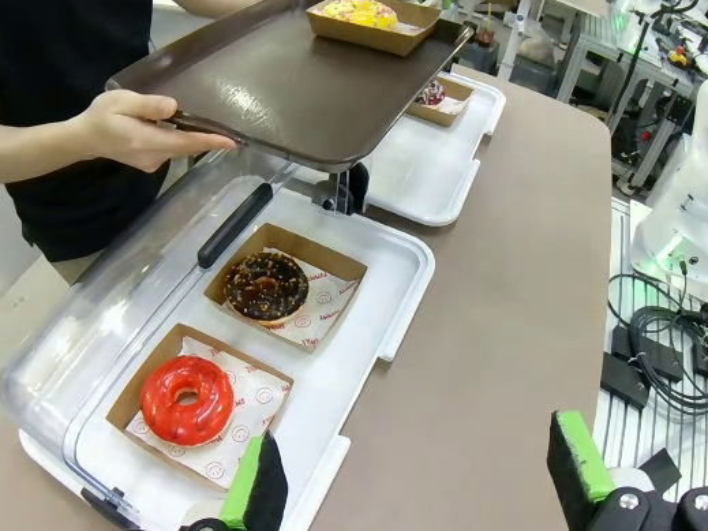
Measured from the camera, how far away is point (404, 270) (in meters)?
0.602

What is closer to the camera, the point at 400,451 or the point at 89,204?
the point at 400,451

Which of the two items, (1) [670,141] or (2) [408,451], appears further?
(1) [670,141]

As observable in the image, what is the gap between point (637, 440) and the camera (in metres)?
0.642

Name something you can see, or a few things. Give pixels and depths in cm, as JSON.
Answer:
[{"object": "chocolate donut", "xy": [263, 287], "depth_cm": 53.6}, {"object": "red donut", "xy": [187, 397], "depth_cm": 44.7}]

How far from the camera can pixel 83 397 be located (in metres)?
0.283

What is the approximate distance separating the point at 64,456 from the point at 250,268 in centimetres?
31.1

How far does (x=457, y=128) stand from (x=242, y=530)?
2.730 ft

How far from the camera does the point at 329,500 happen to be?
16.73 inches

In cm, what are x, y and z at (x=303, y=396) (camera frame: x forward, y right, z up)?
(48.4, -5.1, -13.1)

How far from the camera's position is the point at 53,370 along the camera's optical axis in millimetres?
296

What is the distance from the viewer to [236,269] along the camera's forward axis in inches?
21.30

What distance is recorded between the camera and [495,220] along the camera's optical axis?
702 millimetres

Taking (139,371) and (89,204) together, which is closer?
(139,371)

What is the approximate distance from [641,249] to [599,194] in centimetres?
23.2

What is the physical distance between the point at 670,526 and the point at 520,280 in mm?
576

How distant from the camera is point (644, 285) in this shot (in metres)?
0.863

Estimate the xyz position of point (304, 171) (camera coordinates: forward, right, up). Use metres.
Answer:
(0.700, -0.071, 0.135)
